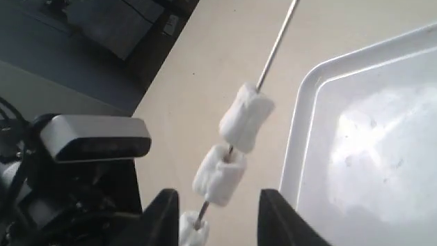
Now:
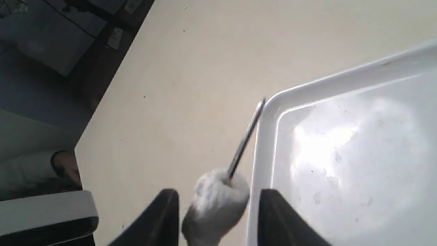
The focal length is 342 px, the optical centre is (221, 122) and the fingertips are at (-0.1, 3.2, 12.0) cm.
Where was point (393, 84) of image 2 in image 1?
[435, 51]
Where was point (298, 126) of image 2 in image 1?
[337, 95]
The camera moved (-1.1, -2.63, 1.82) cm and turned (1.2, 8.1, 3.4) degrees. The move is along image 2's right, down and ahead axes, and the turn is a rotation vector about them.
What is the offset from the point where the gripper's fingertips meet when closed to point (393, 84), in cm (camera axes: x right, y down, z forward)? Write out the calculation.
Same point in image 1: (435, 51)
Lens distortion: small
With the camera's turn undone = (435, 51) rotated by (-1.2, -8.1, -3.4) degrees = (368, 53)
Shift in y = 53 - 84 = -31 px
Pixels from centre = 53 - 122 = -69 px
Depth = (focal length * move down - pixels from centre * move ahead) / shift = (342 * (-2.63) - (-69) * 1.82) / (-31) = (-899.46 - (-125.58)) / (-31) = -773.88 / (-31) = 25.0 cm
Right of the camera = (x - centre x) * depth / focal length = (393 - 221) * 25.0 / 342 = 12.6 cm
Down from the camera = (y - centre y) * depth / focal length = (84 - 122) * 25.0 / 342 = -2.8 cm
Offset = (right, down, depth) - fingertips = (12.6, -2.8, 25.0) - (-0.1, 3.2, 12.0) = (12.7, -6.0, 13.0) cm
Between the fingers? no
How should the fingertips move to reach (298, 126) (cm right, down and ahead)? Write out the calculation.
Same point in image 1: (337, 95)
Lens distortion: small
With the camera's turn undone = (337, 95) rotated by (-1.2, -8.1, -3.4) degrees = (284, 98)
Shift in y = 98 - 126 = -28 px
Pixels from centre = 98 - 122 = -24 px
Depth = (focal length * move down - pixels from centre * move ahead) / shift = (342 * (-2.63) - (-24) * 1.82) / (-28) = (-899.46 - (-43.68)) / (-28) = -855.78 / (-28) = 30.6 cm
Right of the camera = (x - centre x) * depth / focal length = (298 - 221) * 30.6 / 342 = 6.9 cm
Down from the camera = (y - centre y) * depth / focal length = (126 - 122) * 30.6 / 342 = 0.4 cm
Offset = (right, down, depth) - fingertips = (6.9, 0.4, 30.6) - (-0.1, 3.2, 12.0) = (7.0, -2.8, 18.6) cm
Between the fingers? no
